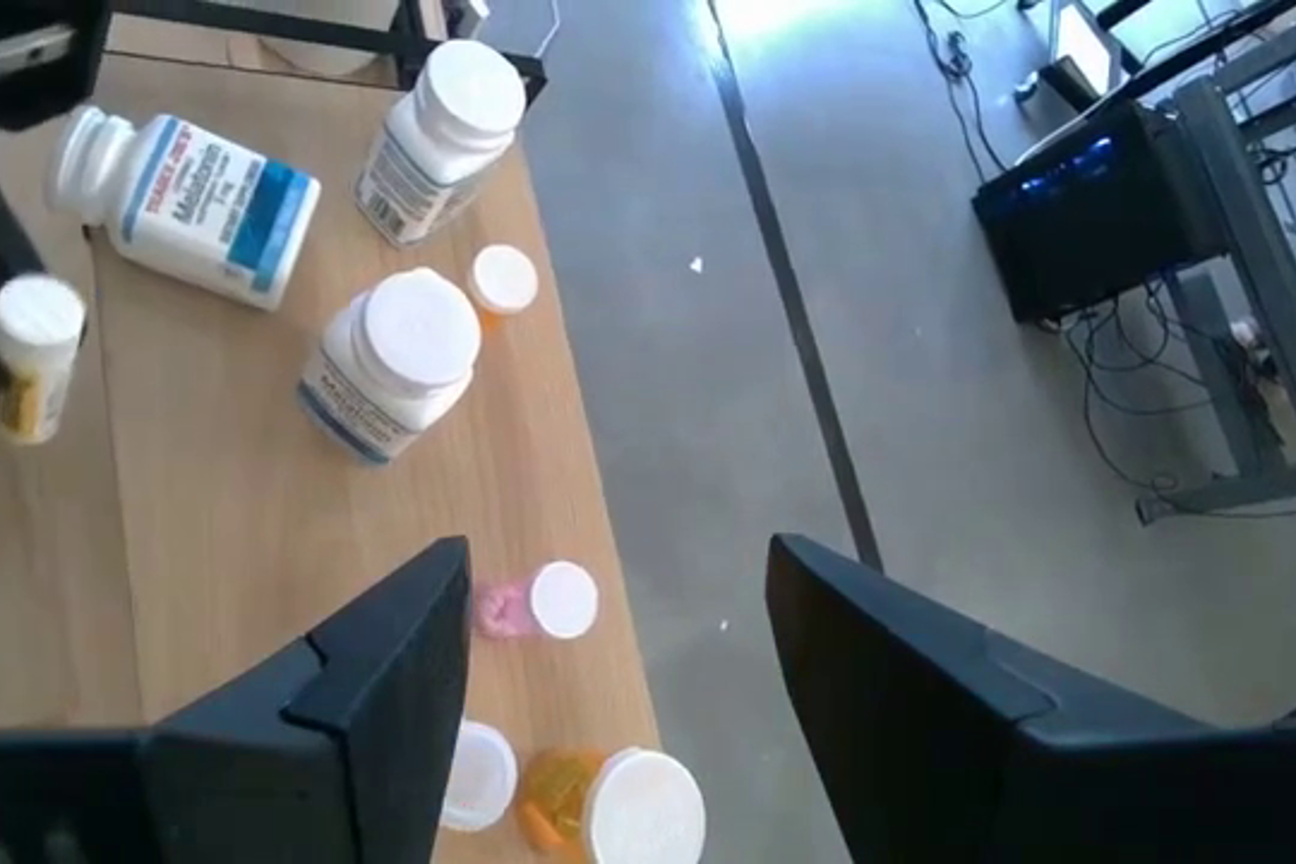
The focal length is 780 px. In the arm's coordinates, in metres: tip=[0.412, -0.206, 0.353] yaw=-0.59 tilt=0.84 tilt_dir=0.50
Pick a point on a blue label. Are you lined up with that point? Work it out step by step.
Blue label: at (267, 224)
Going straight down, the gripper lands at: (324, 665)
Error right in the image ≈ -0.046 m
Error up in the image ≈ 0.146 m
Image right, in the arm's axes = (cos(yaw), sin(yaw)) = (cos(-0.59), sin(-0.59)) = (0.831, -0.556)
Image up, in the arm's axes = (-sin(yaw), cos(yaw)) = (0.556, 0.831)
Move = error right × image right + error up × image up = -0.046 × (0.831, -0.556) + 0.146 × (0.556, 0.831) = (0.043, 0.147) m
Target = tip + move = (0.412, -0.206) + (0.043, 0.147) = (0.455, -0.059) m
Distance to move = √(0.043² + 0.147²) = 0.153 m
Lined up (within 0.02 m)? 0.153 ≥ 0.02, so no
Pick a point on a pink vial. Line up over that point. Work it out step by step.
Pink vial: at (546, 603)
Going straight down, the gripper lands at: (324, 665)
Error right in the image ≈ 0.061 m
Error up in the image ≈ 0.019 m
Image right, in the arm's axes = (cos(yaw), sin(yaw)) = (cos(-0.59), sin(-0.59)) = (0.831, -0.556)
Image up, in the arm's axes = (-sin(yaw), cos(yaw)) = (0.556, 0.831)
Move = error right × image right + error up × image up = 0.061 × (0.831, -0.556) + 0.019 × (0.556, 0.831) = (0.061, -0.018) m
Target = tip + move = (0.412, -0.206) + (0.061, -0.018) = (0.473, -0.224) m
Distance to move = √(0.061² + (-0.018)²) = 0.064 m
Already lined up (within 0.02 m)? 0.064 ≥ 0.02, so no
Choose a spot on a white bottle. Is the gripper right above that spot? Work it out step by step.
White bottle: at (202, 205)
Going straight down, the gripper lands at: (324, 665)
Error right in the image ≈ -0.068 m
Error up in the image ≈ 0.150 m
Image right, in the arm's axes = (cos(yaw), sin(yaw)) = (cos(-0.59), sin(-0.59)) = (0.831, -0.556)
Image up, in the arm's axes = (-sin(yaw), cos(yaw)) = (0.556, 0.831)
Move = error right × image right + error up × image up = -0.068 × (0.831, -0.556) + 0.150 × (0.556, 0.831) = (0.027, 0.162) m
Target = tip + move = (0.412, -0.206) + (0.027, 0.162) = (0.439, -0.044) m
Distance to move = √(0.027² + 0.162²) = 0.164 m
Lined up (within 0.02 m)? 0.164 ≥ 0.02, so no
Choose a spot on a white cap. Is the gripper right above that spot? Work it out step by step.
White cap: at (646, 812)
Going straight down, the gripper lands at: (324, 665)
Error right in the image ≈ 0.097 m
Error up in the image ≈ -0.048 m
Image right, in the arm's axes = (cos(yaw), sin(yaw)) = (cos(-0.59), sin(-0.59)) = (0.831, -0.556)
Image up, in the arm's axes = (-sin(yaw), cos(yaw)) = (0.556, 0.831)
Move = error right × image right + error up × image up = 0.097 × (0.831, -0.556) + (-0.048) × (0.556, 0.831) = (0.054, -0.094) m
Target = tip + move = (0.412, -0.206) + (0.054, -0.094) = (0.466, -0.300) m
Distance to move = √(0.054² + (-0.094)²) = 0.108 m
Lined up (within 0.02 m)? 0.108 ≥ 0.02, so no
